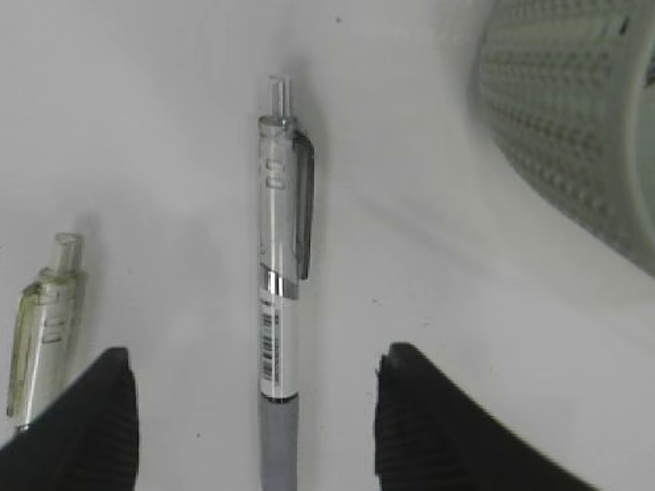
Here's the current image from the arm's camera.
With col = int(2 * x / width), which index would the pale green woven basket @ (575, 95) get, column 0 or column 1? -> Column 1.
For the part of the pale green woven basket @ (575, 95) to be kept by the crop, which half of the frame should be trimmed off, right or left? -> Left.
